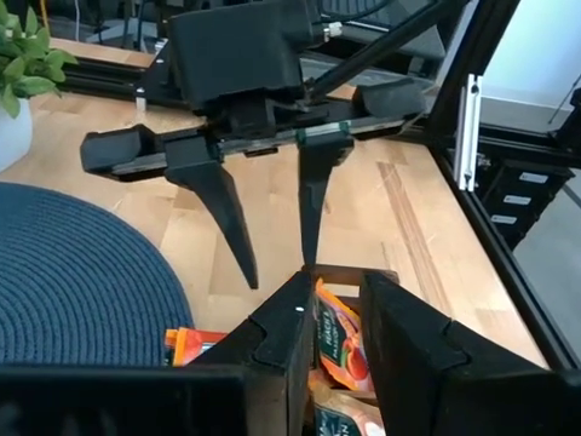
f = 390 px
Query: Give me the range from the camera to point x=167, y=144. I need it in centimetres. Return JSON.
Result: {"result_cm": 21.1}
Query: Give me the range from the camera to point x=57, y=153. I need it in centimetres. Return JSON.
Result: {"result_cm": 41.2}
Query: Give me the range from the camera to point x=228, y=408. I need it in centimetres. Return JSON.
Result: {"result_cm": 3.5}
